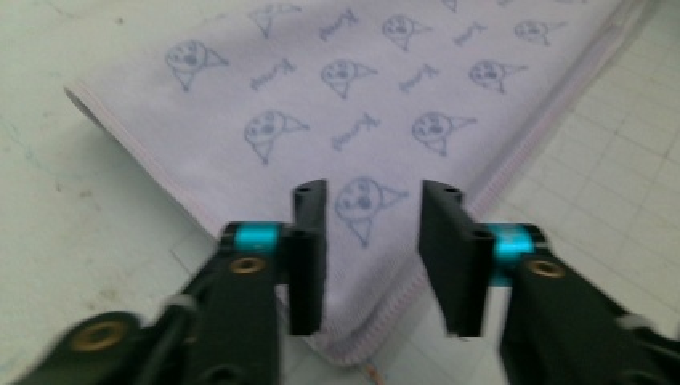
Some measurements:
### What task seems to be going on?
The gripper seems to be positioned to grasp or handle a corner of the cloth, perhaps to fold or move it.

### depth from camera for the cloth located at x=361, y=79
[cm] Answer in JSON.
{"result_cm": 19.4}

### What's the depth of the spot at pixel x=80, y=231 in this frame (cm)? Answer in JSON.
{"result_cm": 15.1}

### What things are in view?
A pale cloth printed with blue-grey cartoon faces and lettering, two black gripper fingers with teal bands, and a whitish surface marked with grid lines.

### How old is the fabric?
The photo can't show that.

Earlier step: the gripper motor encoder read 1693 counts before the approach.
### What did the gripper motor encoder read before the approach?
1693 counts

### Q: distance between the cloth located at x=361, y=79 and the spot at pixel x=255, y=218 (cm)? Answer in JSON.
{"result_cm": 10.3}

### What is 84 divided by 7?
84 divided by 7 is 12.

